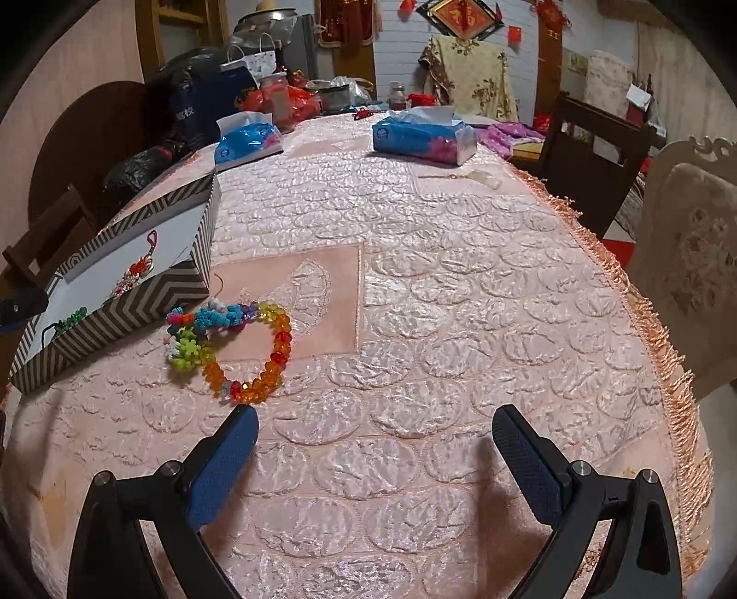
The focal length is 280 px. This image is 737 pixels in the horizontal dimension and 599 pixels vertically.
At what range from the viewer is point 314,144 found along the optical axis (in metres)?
0.437

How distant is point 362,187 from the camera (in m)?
0.283

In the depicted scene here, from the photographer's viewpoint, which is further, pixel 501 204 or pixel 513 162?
pixel 513 162

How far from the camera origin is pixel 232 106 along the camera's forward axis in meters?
0.605

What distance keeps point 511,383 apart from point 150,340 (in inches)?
9.43

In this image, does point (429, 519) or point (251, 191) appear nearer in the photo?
point (429, 519)

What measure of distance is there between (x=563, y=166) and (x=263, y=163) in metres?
0.817

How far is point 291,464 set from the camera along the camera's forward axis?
0.372ft

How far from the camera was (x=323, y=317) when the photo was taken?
16.7 centimetres

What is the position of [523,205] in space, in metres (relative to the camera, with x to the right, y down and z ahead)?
(0.161, -0.129, 0.248)

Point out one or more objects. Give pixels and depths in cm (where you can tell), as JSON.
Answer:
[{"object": "pink quilted cloth", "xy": [438, 300], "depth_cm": 17.0}, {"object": "multicoloured bead bracelet", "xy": [235, 341]}]

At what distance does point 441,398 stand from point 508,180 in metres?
0.303

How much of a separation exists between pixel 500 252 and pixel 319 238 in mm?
145

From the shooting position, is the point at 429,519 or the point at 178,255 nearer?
the point at 429,519

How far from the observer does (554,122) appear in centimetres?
57.8

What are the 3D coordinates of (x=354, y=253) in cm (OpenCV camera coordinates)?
(-1.1, -5.5, 20.5)

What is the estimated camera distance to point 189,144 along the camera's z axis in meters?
0.635

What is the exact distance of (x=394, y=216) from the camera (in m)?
0.237
